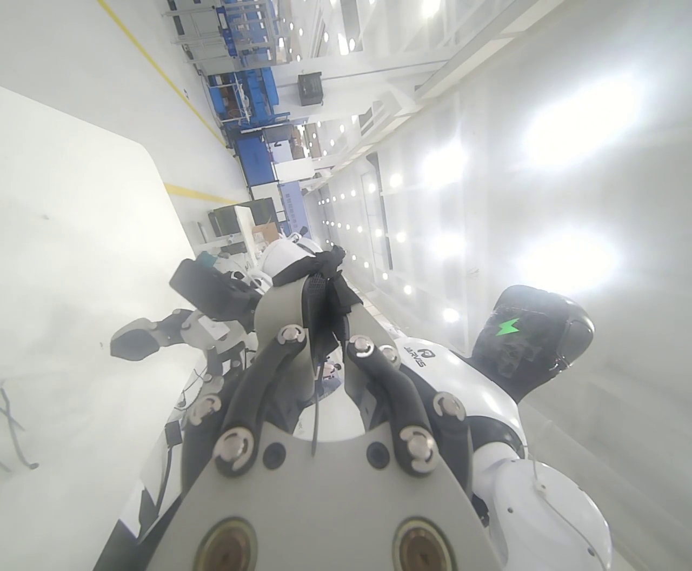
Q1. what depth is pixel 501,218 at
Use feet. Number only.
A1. 13.7

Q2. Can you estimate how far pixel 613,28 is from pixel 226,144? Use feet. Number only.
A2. 21.3

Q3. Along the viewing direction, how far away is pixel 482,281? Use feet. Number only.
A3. 15.4

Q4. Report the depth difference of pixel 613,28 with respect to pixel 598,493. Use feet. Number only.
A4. -1.9

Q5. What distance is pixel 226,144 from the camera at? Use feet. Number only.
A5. 18.9

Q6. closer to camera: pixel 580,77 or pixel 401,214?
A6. pixel 580,77

